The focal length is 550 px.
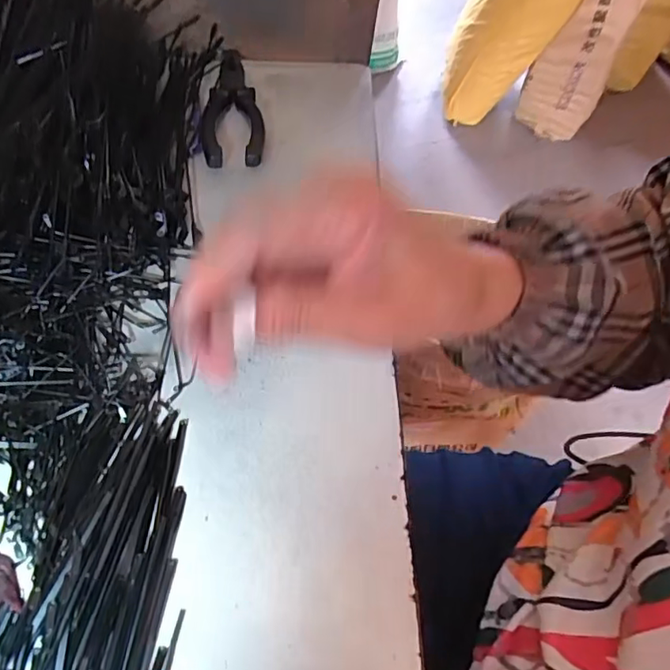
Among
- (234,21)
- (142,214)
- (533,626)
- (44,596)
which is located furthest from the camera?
(234,21)

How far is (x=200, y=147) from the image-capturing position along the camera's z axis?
0.436 meters

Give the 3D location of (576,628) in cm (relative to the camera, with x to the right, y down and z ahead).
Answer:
(12.1, 15.0, 28.6)

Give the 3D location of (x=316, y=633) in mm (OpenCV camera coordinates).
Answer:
(-9, 137, 242)

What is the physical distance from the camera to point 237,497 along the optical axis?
276mm

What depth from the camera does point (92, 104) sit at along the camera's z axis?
14.56 inches

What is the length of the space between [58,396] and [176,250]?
13.4 centimetres

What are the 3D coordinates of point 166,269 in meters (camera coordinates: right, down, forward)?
(-0.114, -0.043, 0.357)

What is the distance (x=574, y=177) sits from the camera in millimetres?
1920

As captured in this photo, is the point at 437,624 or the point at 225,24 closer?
the point at 437,624

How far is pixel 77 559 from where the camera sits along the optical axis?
23.8 centimetres

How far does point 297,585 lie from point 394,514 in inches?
2.42

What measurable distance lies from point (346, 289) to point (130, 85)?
342mm

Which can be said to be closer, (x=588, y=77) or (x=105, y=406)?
(x=105, y=406)

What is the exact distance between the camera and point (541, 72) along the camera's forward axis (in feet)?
5.770

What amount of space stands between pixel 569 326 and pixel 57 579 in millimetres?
258

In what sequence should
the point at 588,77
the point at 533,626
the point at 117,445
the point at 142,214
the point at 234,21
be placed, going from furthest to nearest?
the point at 588,77 > the point at 234,21 > the point at 142,214 > the point at 533,626 > the point at 117,445

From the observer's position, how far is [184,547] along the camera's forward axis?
257mm

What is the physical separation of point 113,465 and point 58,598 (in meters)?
0.069

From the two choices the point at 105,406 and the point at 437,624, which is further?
the point at 437,624

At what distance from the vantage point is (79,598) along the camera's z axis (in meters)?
0.227

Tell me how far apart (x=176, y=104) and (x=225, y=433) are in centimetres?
30.8

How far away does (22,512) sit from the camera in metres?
0.253
